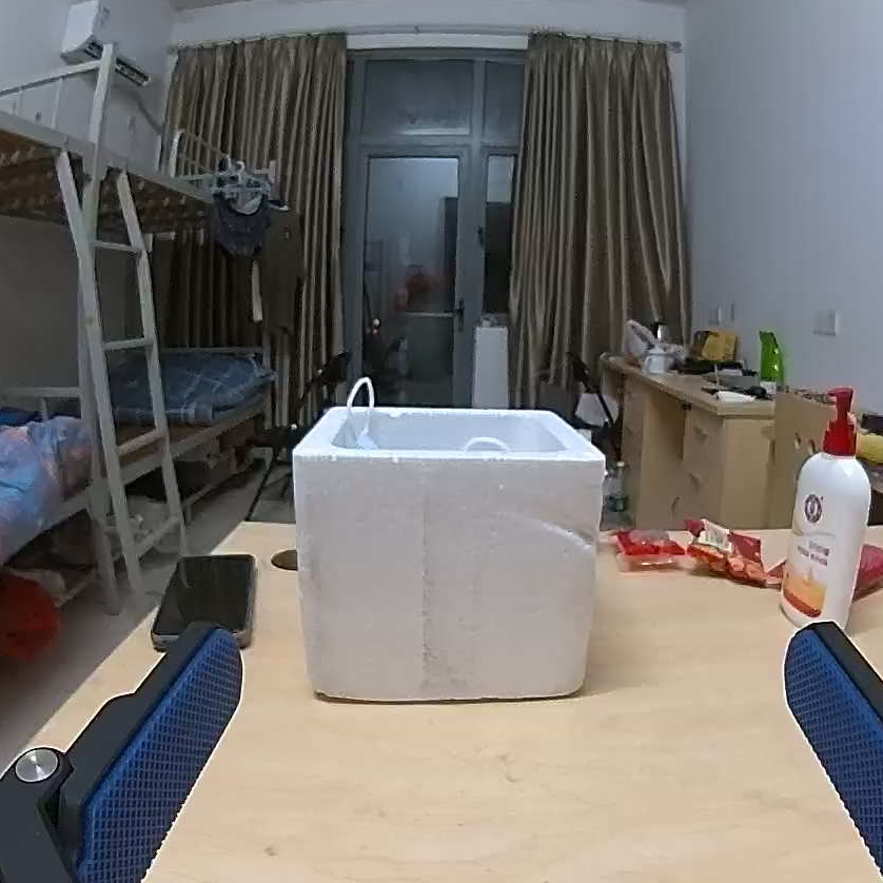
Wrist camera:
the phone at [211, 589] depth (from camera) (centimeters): 49.3
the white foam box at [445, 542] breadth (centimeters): 17.2
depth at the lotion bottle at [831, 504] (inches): 17.8
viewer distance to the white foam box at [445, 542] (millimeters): 361
